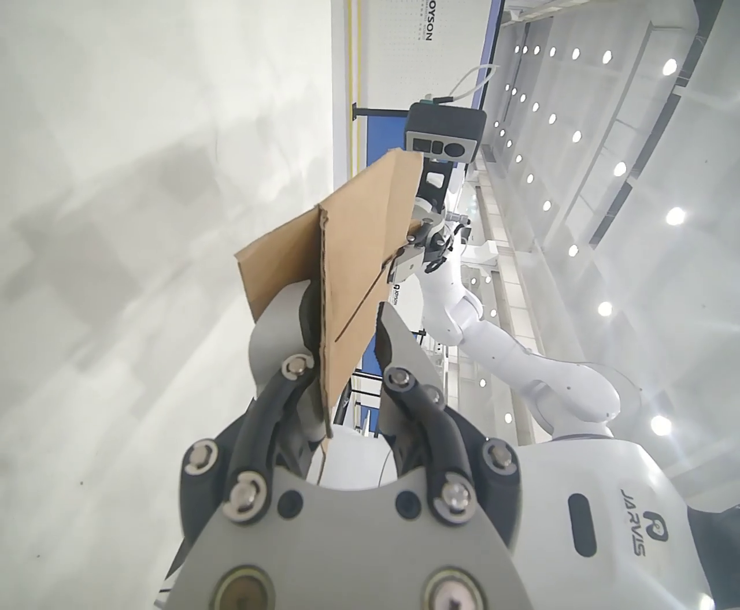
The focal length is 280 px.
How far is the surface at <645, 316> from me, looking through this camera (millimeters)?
Roughly 3438 mm from the viewpoint.
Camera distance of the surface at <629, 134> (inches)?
Approximately 145.0 in.
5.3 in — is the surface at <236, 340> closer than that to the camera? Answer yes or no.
no
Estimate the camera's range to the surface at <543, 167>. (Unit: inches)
The camera is 216.7 in from the surface at <543, 167>.
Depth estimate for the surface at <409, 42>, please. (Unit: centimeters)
210.3 cm or so.
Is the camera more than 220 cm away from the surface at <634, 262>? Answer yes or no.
yes
